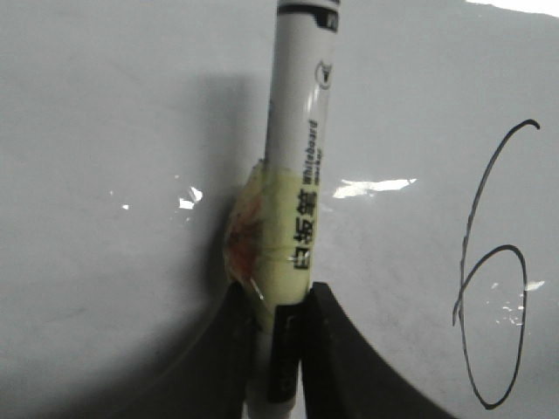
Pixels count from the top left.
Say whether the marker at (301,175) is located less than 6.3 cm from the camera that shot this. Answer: no
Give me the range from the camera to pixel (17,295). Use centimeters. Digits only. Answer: 11.6
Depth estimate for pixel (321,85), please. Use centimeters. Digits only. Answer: 9.1
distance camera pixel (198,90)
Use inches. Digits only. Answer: 5.2
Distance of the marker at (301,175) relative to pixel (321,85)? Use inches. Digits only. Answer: 0.8
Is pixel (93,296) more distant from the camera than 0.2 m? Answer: no
